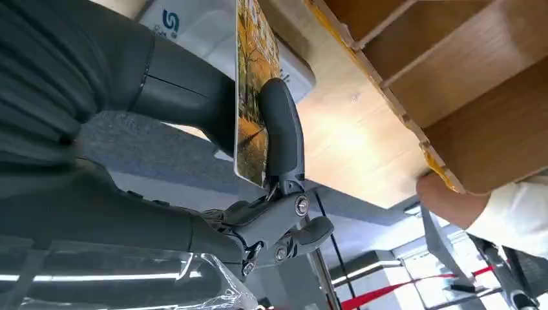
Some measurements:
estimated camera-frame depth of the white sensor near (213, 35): 168 mm.
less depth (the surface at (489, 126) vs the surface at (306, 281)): The surface at (489, 126).
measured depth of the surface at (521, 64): 186 mm.
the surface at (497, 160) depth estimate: 184 mm.
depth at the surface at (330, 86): 265 mm.
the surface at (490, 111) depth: 193 mm.
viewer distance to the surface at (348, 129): 333 mm.
